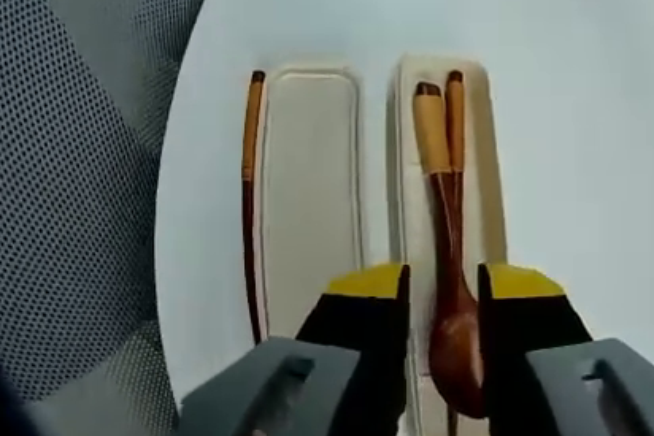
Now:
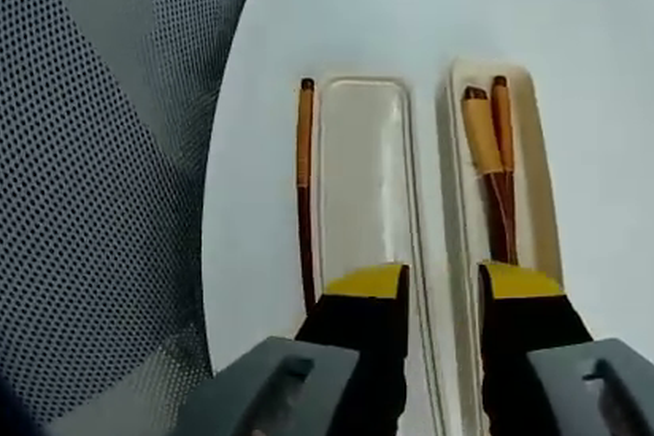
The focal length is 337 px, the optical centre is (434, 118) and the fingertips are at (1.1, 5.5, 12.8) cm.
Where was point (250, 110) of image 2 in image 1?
[204, 102]
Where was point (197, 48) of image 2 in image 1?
[160, 38]
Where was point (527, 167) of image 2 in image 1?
[478, 167]
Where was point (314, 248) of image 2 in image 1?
[256, 243]
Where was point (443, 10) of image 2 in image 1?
[404, 2]
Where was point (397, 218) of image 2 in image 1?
[342, 216]
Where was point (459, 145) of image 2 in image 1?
[407, 143]
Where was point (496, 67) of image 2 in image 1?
[452, 62]
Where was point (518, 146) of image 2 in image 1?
[469, 145]
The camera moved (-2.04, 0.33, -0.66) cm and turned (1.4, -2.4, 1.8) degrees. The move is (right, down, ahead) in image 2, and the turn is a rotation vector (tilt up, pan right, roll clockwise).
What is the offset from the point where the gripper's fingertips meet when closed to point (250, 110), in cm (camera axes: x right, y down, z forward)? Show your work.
In image 1: (204, 102)
Lens distortion: too large to triangulate
Estimated depth ≈ 17.5 cm
Right of the camera ≈ -10.7 cm
Down from the camera ≈ -0.5 cm
Offset = (right, down, depth) − fingertips = (-10.7, -0.5, 17.5) − (1.1, 5.5, 12.8) = (-11.8, -6.0, 4.7) cm
Between the fingers? no
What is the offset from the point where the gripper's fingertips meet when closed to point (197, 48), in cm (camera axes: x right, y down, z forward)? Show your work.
In image 1: (160, 38)
Lens distortion: too large to triangulate
Estimated depth ≈ 17.3 cm
Right of the camera ≈ -15.1 cm
Down from the camera ≈ -4.5 cm
Offset = (right, down, depth) − fingertips = (-15.1, -4.5, 17.3) − (1.1, 5.5, 12.8) = (-16.2, -10.0, 4.5) cm
Between the fingers? no
